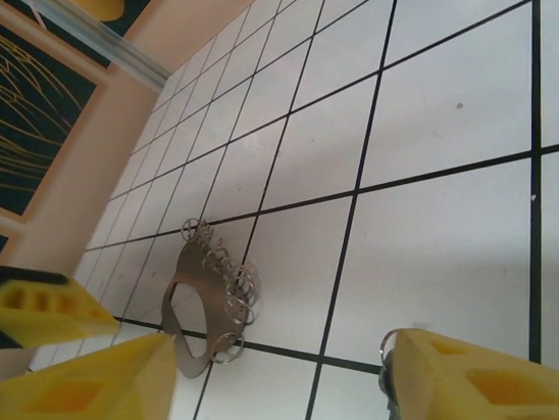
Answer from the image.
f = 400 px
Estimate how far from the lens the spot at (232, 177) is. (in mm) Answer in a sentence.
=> The camera is separated from the spot at (232, 177) by 392 mm.
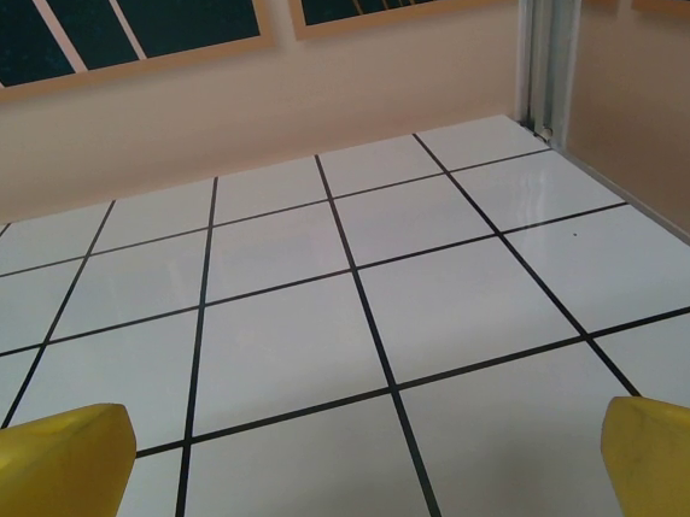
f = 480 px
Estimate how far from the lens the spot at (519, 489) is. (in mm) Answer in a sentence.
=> The camera is separated from the spot at (519, 489) by 181 mm.
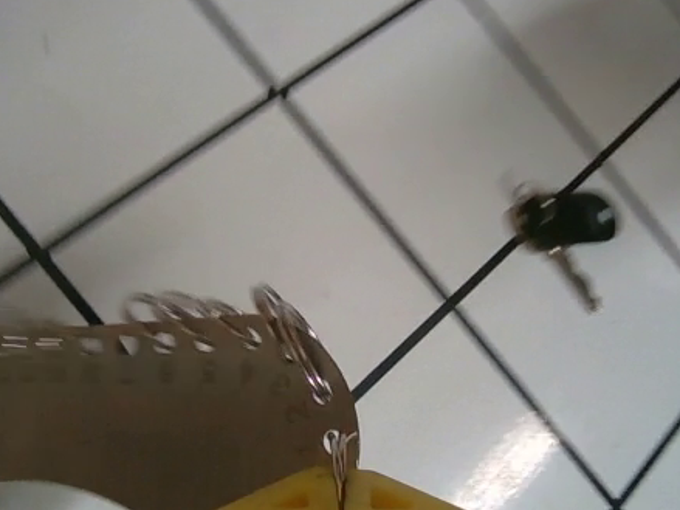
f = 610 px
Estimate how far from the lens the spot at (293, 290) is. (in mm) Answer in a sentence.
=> The camera is separated from the spot at (293, 290) by 210 mm.
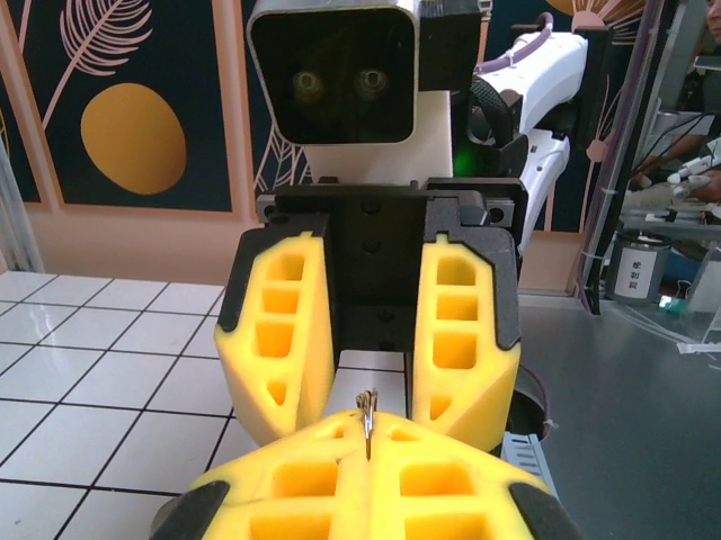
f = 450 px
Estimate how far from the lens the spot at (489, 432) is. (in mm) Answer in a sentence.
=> The camera is separated from the spot at (489, 432) by 110 mm.
